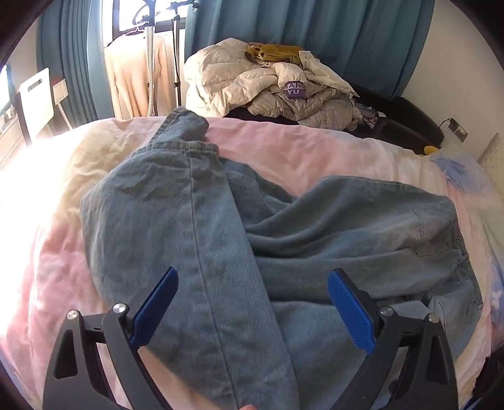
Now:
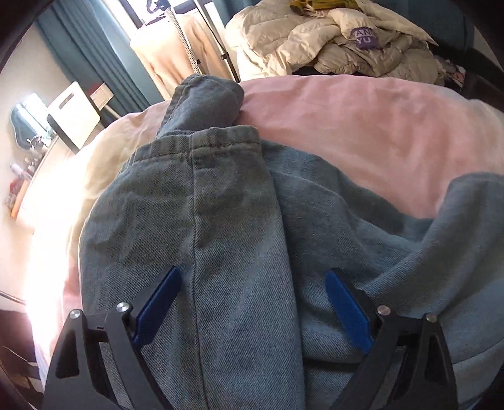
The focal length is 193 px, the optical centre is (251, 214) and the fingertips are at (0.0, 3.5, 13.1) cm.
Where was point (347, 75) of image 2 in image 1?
[270, 122]
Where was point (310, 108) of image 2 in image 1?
[244, 141]
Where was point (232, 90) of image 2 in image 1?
[204, 123]
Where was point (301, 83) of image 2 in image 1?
[241, 125]
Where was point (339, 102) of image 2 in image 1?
[261, 139]
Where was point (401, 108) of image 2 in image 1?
[298, 144]
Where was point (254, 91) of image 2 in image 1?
[213, 126]
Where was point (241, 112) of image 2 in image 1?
[204, 137]
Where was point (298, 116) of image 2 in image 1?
[237, 144]
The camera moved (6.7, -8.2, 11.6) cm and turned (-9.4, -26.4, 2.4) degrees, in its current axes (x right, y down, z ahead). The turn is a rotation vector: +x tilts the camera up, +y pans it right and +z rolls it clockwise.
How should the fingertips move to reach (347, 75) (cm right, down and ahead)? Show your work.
In image 1: (270, 122)
Lens distortion: too large to triangulate
Depth ≈ 17.2 cm
Right of the camera ≈ 12.0 cm
Down from the camera ≈ -17.3 cm
From the fingertips = (right, down, depth) - fingertips = (12.0, -17.3, 17.2) - (0.0, 3.5, 13.1) = (12.0, -20.8, 4.1) cm
Between the fingers? no
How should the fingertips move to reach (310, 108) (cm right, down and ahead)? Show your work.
In image 1: (244, 141)
Lens distortion: too large to triangulate
Depth ≈ 16.4 cm
Right of the camera ≈ 5.8 cm
Down from the camera ≈ -10.4 cm
From the fingertips = (right, down, depth) - fingertips = (5.8, -10.4, 16.4) - (0.0, 3.5, 13.1) = (5.8, -13.9, 3.3) cm
Between the fingers? no
